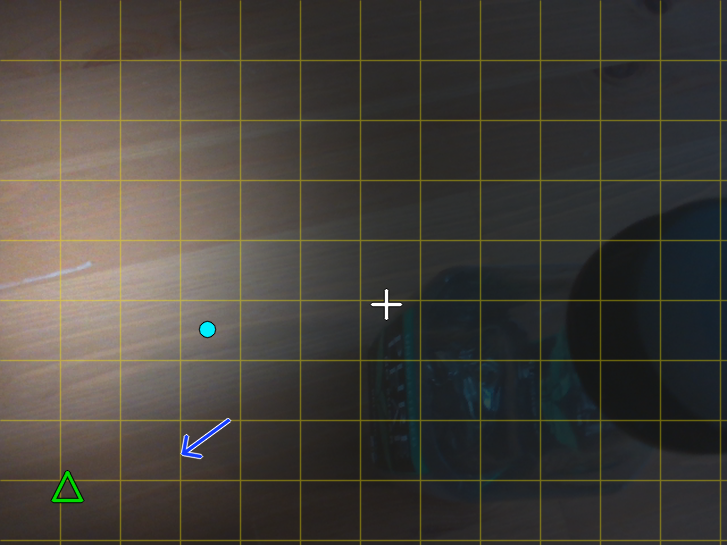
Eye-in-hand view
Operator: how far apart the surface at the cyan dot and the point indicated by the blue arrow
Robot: A straight line from the surface at the cyan dot to the point indicated by the blue arrow would be 5.0 cm long.
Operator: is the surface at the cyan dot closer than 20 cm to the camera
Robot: No
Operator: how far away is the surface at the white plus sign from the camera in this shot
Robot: The depth of the surface at the white plus sign is 30.0 cm.
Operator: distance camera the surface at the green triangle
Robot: The camera sees the surface at the green triangle at a depth of 26.7 cm.
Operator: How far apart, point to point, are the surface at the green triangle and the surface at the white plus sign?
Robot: Going straight from the surface at the green triangle to the surface at the white plus sign covers 14.6 cm.
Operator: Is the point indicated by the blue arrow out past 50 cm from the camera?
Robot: No
